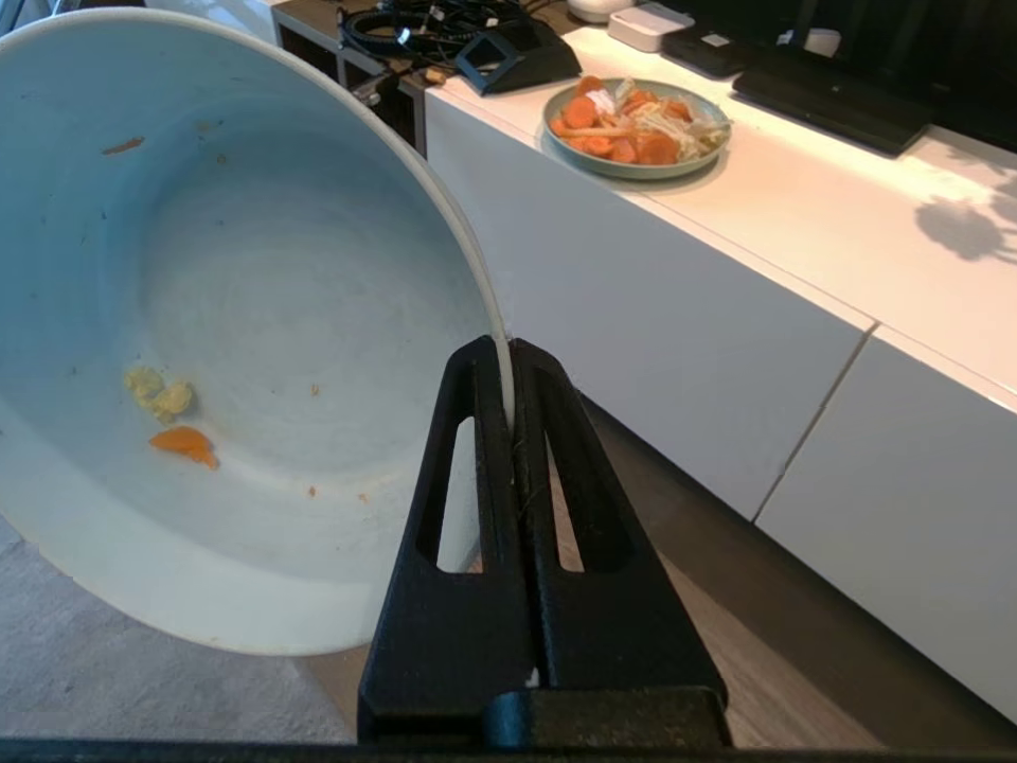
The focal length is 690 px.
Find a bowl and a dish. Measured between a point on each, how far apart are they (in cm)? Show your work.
Bowl: at (589, 162), depth ~ 69.1 cm
Dish: at (655, 134), depth ~ 68.4 cm
Offset in the image plane ~ 7.0 cm
Depth offset = 69.1 - 68.4 = 0.7 cm
Total distance = sqrt(offset in the image plane**2 + depth offset**2) = sqrt(7.0**2 + 0.7**2) = 7.0 cm
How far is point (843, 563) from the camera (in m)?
0.702
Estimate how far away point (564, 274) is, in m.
0.817
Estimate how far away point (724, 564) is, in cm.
86.7
